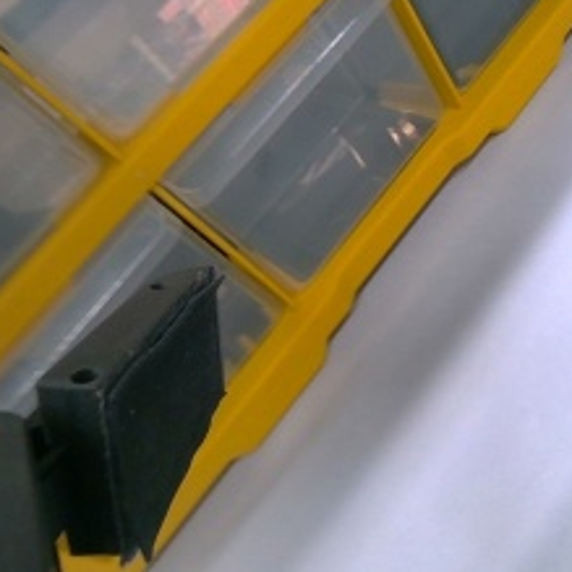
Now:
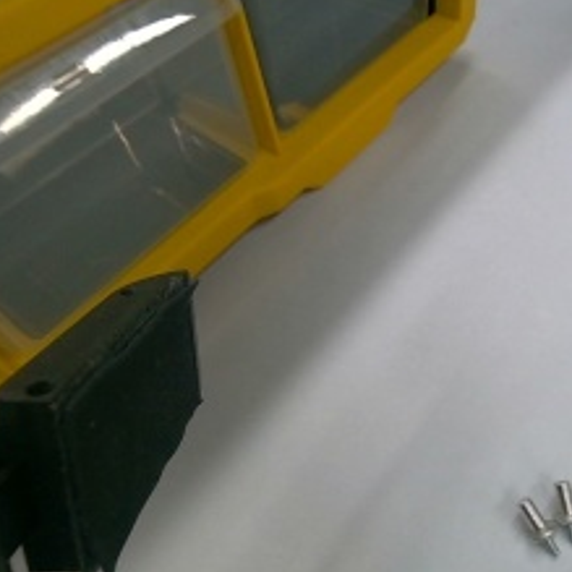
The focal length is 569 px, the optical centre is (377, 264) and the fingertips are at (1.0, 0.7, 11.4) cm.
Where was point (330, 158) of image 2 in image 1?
[507, 99]
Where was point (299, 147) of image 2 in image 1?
[477, 97]
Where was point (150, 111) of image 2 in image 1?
[357, 106]
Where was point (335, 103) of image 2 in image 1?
[503, 52]
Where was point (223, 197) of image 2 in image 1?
[421, 152]
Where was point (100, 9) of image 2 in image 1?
[300, 23]
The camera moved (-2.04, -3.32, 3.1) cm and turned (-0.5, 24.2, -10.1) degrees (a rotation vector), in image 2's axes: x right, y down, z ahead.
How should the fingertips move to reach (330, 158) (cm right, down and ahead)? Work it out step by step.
Match in image 1: (507, 99)
Lens distortion: small
Corrected for the turn = (507, 99) rotated by (0.5, -24.2, 10.1) degrees = (292, 100)
Parallax in y = 100 - 158 = -58 px
Pixels from centre = 100 - 264 = -164 px
Depth = (focal length * move down - pixels from centre * move ahead) / parallax = (569 * (-3.32) - (-164) * 3.1) / (-58) = (-1889.08 - (-508.4)) / (-58) = -1380.68 / (-58) = 23.8 cm
Right of the camera = (x - centre x) * depth / focal length = (330 - 377) * 23.8 / 569 = -2.0 cm
Down from the camera = (y - centre y) * depth / focal length = (158 - 264) * 23.8 / 569 = -4.4 cm
From the fingertips = (right, down, depth) - fingertips = (-2.0, -4.4, 23.8) - (1.0, 0.7, 11.4) = (-3.0, -5.1, 12.4) cm
Between the fingers? no
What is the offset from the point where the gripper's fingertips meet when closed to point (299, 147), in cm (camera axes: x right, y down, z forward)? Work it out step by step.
Match in image 1: (477, 97)
Lens distortion: small
Corrected for the turn = (477, 97) rotated by (0.5, -24.2, 10.1) degrees = (263, 89)
Parallax in y = 89 - 147 = -58 px
Pixels from centre = 89 - 264 = -175 px
Depth = (focal length * move down - pixels from centre * move ahead) / parallax = (569 * (-3.32) - (-175) * 3.1) / (-58) = (-1889.08 - (-542.5)) / (-58) = -1346.58 / (-58) = 23.2 cm
Right of the camera = (x - centre x) * depth / focal length = (299 - 377) * 23.2 / 569 = -3.2 cm
Down from the camera = (y - centre y) * depth / focal length = (147 - 264) * 23.2 / 569 = -4.8 cm
From the fingertips = (right, down, depth) - fingertips = (-3.2, -4.8, 23.2) - (1.0, 0.7, 11.4) = (-4.2, -5.5, 11.8) cm
Between the fingers? no
